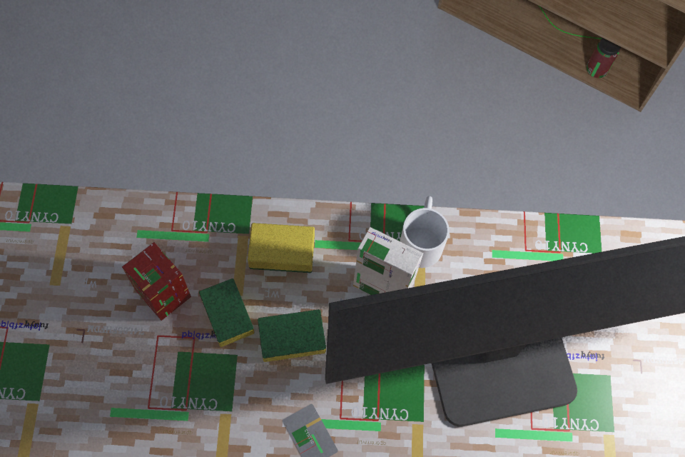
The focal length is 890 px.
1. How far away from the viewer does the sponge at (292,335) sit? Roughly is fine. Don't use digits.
Five feet.
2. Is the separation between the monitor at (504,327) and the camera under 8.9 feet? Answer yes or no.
Yes.
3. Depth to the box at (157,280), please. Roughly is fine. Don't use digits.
Four feet.
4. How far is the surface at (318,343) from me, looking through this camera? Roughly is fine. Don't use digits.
Five feet.
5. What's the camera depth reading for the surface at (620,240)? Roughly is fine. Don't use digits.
Five feet.
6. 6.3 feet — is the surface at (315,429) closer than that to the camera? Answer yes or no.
Yes.
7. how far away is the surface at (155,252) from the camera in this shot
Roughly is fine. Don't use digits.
Five feet.
